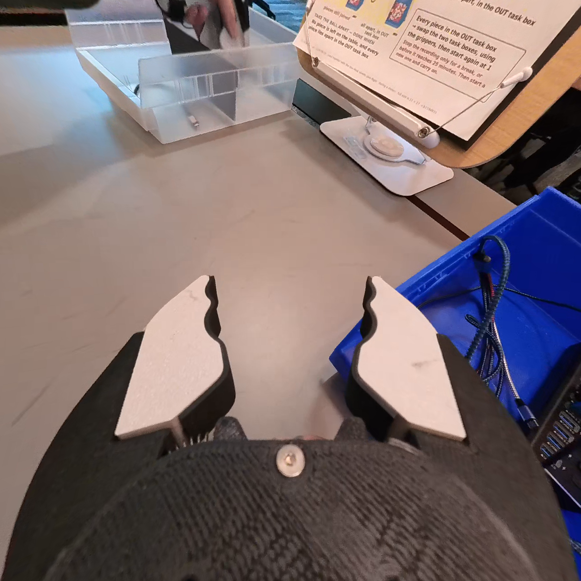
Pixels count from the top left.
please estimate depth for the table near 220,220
I'd say 0.304 m.
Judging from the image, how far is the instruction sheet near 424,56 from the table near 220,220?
It's about 0.299 m.
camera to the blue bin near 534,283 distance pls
Estimated at 0.298 m.
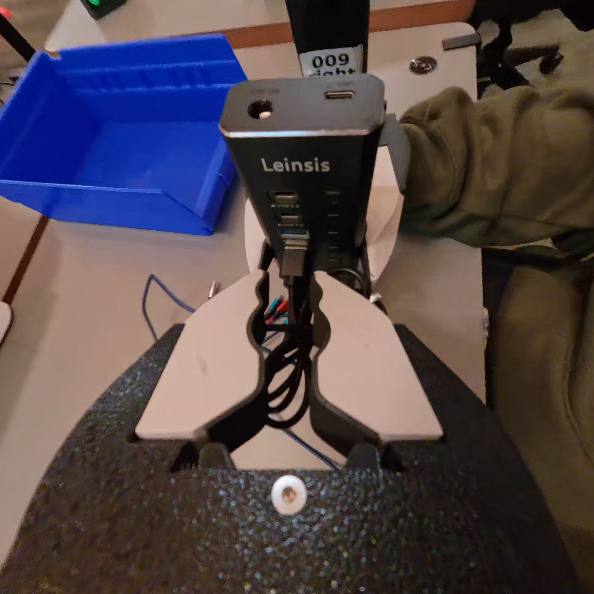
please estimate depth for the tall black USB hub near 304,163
I'd say 0.097 m.
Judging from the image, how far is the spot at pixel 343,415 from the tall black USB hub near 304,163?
It's about 0.079 m.
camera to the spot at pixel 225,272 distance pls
Estimated at 0.345 m.
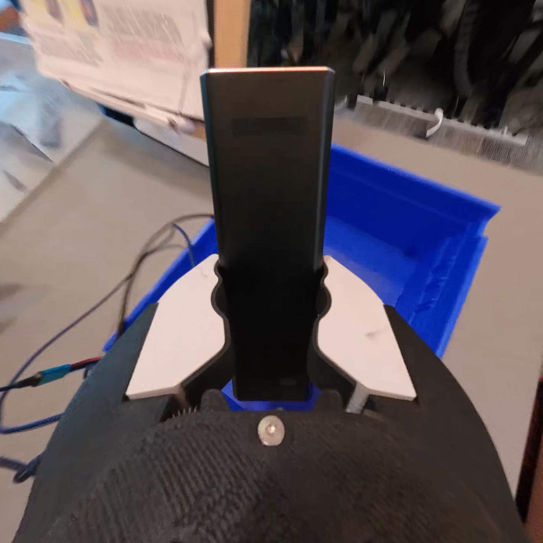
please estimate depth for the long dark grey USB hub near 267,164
I'd say 0.090 m.
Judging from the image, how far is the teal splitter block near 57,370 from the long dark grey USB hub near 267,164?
It's about 0.354 m.
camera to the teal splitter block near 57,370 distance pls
Estimated at 0.274 m.
